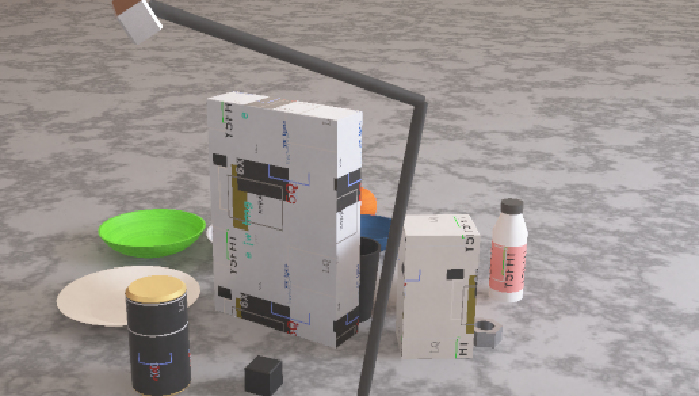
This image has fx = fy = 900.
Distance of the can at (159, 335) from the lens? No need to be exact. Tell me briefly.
963mm from the camera.

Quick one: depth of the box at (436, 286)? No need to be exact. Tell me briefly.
Close to 1050mm.

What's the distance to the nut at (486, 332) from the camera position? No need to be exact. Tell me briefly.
1105mm from the camera.

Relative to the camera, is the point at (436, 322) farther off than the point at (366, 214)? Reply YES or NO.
NO

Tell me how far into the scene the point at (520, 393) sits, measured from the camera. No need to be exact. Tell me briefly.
1010mm or so.

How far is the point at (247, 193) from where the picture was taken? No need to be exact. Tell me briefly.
Looks like 1110mm.

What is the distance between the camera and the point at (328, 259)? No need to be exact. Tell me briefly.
Close to 1069mm.

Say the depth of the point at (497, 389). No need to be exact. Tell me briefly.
Roughly 1018mm.

